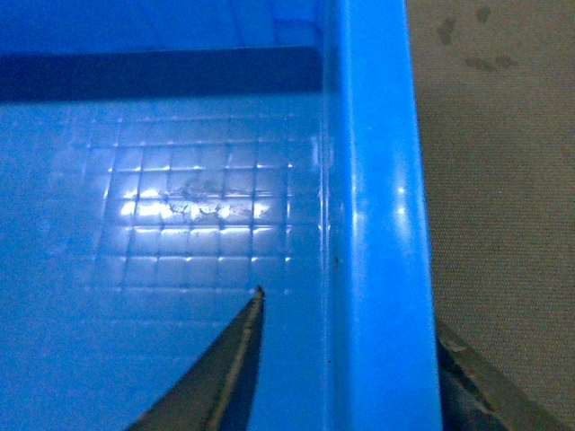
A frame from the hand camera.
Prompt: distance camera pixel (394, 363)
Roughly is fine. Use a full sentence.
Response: From the look of it, pixel (394, 363) is 67 millimetres from the camera.

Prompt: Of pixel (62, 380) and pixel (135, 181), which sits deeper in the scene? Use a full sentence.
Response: Of pixel (62, 380) and pixel (135, 181), the camera is farther from pixel (135, 181).

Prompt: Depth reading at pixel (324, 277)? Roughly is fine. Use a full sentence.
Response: The camera depth at pixel (324, 277) is 216 millimetres.

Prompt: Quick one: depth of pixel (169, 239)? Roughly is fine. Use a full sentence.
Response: Looking through the camera, pixel (169, 239) is about 229 millimetres away.

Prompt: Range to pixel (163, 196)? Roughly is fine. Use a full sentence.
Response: The camera depth at pixel (163, 196) is 240 millimetres.

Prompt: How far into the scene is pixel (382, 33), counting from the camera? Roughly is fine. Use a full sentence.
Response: The camera depth at pixel (382, 33) is 77 millimetres.

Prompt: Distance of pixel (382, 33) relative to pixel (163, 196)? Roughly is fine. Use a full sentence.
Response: The direct distance between pixel (163, 196) and pixel (382, 33) works out to 196 millimetres.

